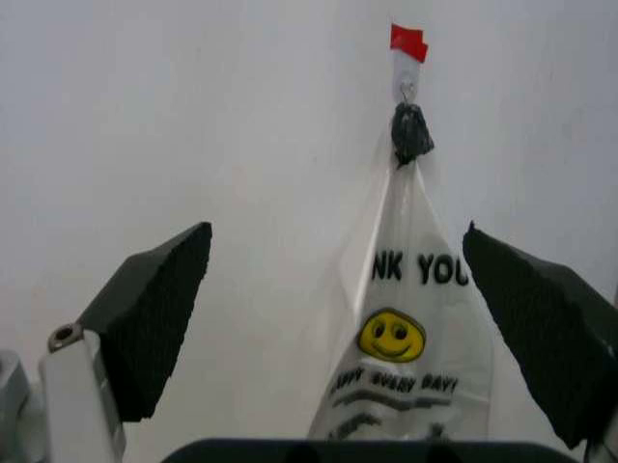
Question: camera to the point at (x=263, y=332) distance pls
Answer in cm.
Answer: 45

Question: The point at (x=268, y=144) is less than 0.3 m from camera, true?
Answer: no

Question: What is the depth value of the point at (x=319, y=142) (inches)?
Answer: 17

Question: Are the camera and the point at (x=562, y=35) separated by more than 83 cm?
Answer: no

